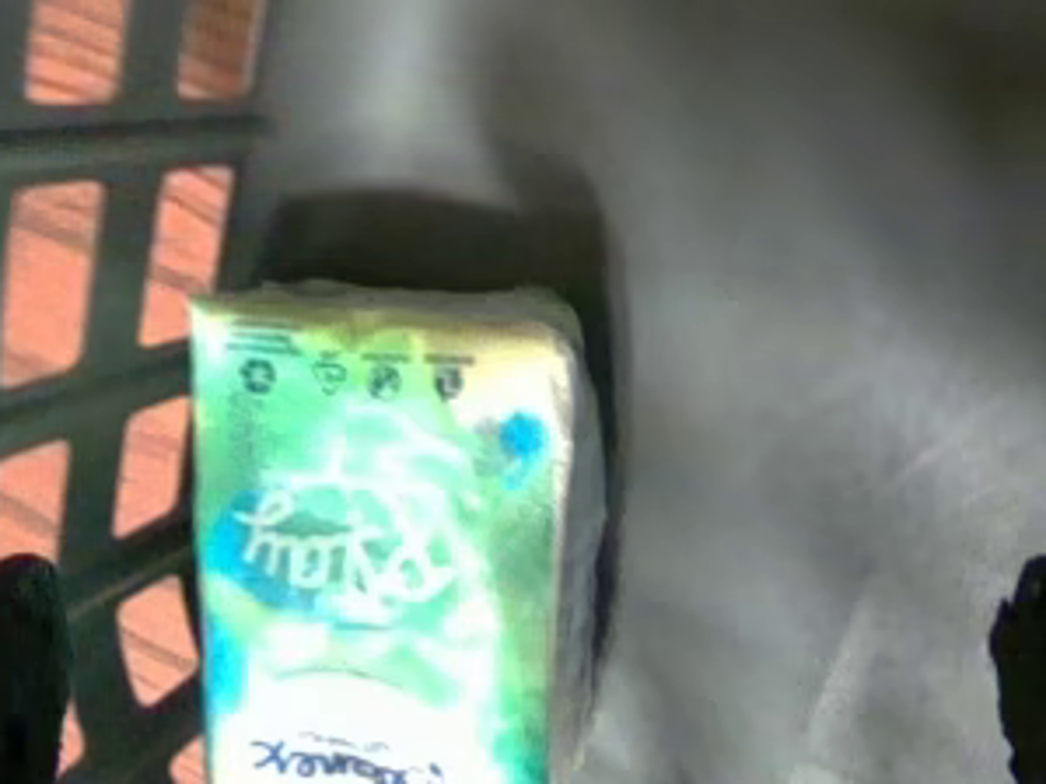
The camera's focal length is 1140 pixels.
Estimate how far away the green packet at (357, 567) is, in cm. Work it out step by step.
True size ≈ 5.3 cm
Endpoints: (201, 567), (592, 567)
Size in pixels = 592 − 201 = 391 px
Depth = focal length × true size ÷ size in pixels = 1140 × 5.3 ÷ 391 = 15.5 cm
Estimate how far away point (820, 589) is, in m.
0.16
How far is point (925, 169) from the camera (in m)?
0.14
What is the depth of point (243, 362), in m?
0.15
